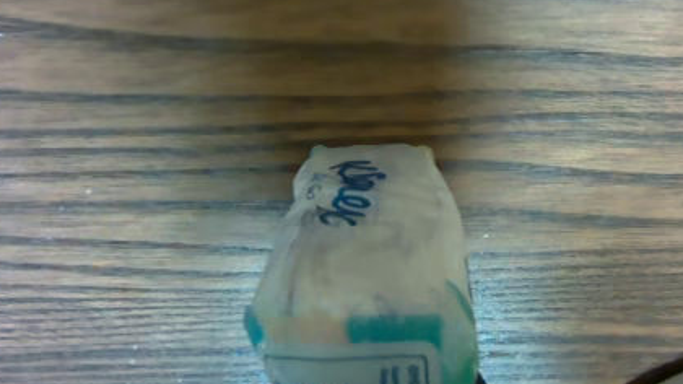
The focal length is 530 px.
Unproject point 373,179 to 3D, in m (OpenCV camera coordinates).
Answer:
(0.005, -0.002, 0.082)

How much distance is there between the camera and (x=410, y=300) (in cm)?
6.2

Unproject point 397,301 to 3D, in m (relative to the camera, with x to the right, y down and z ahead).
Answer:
(0.007, 0.013, 0.062)

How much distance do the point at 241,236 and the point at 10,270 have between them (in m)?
0.048

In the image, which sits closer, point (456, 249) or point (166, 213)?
point (456, 249)

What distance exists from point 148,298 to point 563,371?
0.091 m

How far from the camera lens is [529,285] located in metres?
0.108

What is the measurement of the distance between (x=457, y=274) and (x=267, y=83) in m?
0.049

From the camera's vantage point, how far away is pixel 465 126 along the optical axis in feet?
0.313

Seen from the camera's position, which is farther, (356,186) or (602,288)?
(602,288)

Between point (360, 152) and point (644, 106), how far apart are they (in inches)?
2.10

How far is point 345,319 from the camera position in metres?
0.062

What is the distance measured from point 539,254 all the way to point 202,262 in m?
0.068

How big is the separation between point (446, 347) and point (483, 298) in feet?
0.165

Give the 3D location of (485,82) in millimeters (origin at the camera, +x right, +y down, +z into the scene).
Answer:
(26, -20, 92)

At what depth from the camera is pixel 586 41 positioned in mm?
88

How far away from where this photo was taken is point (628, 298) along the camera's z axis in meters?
0.107

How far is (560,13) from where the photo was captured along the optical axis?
8.6 centimetres

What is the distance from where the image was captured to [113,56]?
9.5 cm

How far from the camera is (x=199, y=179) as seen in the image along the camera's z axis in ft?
0.340
